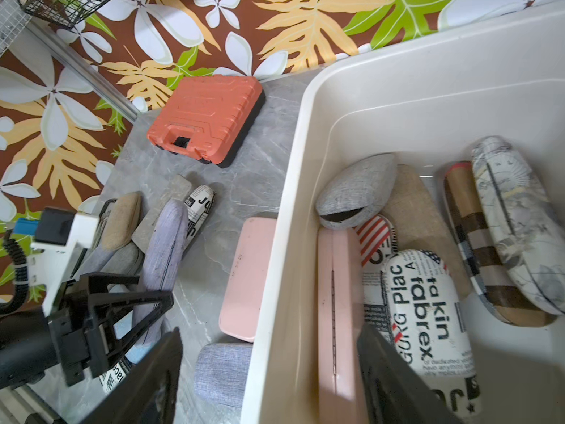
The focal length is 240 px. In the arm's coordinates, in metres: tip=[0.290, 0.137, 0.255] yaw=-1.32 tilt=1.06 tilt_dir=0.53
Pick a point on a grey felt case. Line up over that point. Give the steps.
Grey felt case: pixel (356, 192)
Going straight down, the gripper lands at: (336, 353)
Gap right in the picture ≈ 0.042 m
Gap up in the picture ≈ 0.106 m
Picture right, in the arm's axes = (cos(yaw), sin(yaw)) = (cos(-1.32), sin(-1.32)) = (0.248, -0.969)
Picture up, in the arm's axes = (-sin(yaw), cos(yaw)) = (0.969, 0.248)
Move = gap right × picture right + gap up × picture up = 0.042 × (0.248, -0.969) + 0.106 × (0.969, 0.248) = (0.113, -0.014) m
Goal = tip + move = (0.290, 0.137) + (0.113, -0.014) = (0.403, 0.123) m
Distance to move = √(0.113² + (-0.014)²) = 0.114 m
Lined up to begin with (within 0.02 m)? 0.114 ≥ 0.02, so no
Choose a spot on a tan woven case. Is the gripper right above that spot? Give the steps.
Tan woven case: pixel (420, 222)
Going straight down, the gripper lands at: (336, 353)
Gap right in the picture ≈ 0.097 m
Gap up in the picture ≈ 0.121 m
Picture right, in the arm's axes = (cos(yaw), sin(yaw)) = (cos(-1.32), sin(-1.32)) = (0.248, -0.969)
Picture up, in the arm's axes = (-sin(yaw), cos(yaw)) = (0.969, 0.248)
Move = gap right × picture right + gap up × picture up = 0.097 × (0.248, -0.969) + 0.121 × (0.969, 0.248) = (0.141, -0.064) m
Goal = tip + move = (0.290, 0.137) + (0.141, -0.064) = (0.431, 0.073) m
Distance to move = √(0.141² + (-0.064)²) = 0.155 m
Lined up (within 0.02 m)? 0.155 ≥ 0.02, so no
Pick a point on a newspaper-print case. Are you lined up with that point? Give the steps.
Newspaper-print case: pixel (427, 320)
Going straight down, the gripper lands at: (336, 353)
Gap right in the picture ≈ 0.074 m
Gap up in the picture ≈ 0.024 m
Picture right, in the arm's axes = (cos(yaw), sin(yaw)) = (cos(-1.32), sin(-1.32)) = (0.248, -0.969)
Picture up, in the arm's axes = (-sin(yaw), cos(yaw)) = (0.969, 0.248)
Move = gap right × picture right + gap up × picture up = 0.074 × (0.248, -0.969) + 0.024 × (0.969, 0.248) = (0.042, -0.066) m
Goal = tip + move = (0.290, 0.137) + (0.042, -0.066) = (0.332, 0.071) m
Distance to move = √(0.042² + (-0.066)²) = 0.078 m
Lined up (within 0.02 m)? 0.078 ≥ 0.02, so no
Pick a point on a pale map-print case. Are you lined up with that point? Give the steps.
Pale map-print case: pixel (525, 222)
Going straight down, the gripper lands at: (336, 353)
Gap right in the picture ≈ 0.154 m
Gap up in the picture ≈ 0.082 m
Picture right, in the arm's axes = (cos(yaw), sin(yaw)) = (cos(-1.32), sin(-1.32)) = (0.248, -0.969)
Picture up, in the arm's axes = (-sin(yaw), cos(yaw)) = (0.969, 0.248)
Move = gap right × picture right + gap up × picture up = 0.154 × (0.248, -0.969) + 0.082 × (0.969, 0.248) = (0.118, -0.129) m
Goal = tip + move = (0.290, 0.137) + (0.118, -0.129) = (0.408, 0.008) m
Distance to move = √(0.118² + (-0.129)²) = 0.175 m
Lined up (within 0.02 m)? 0.175 ≥ 0.02, so no
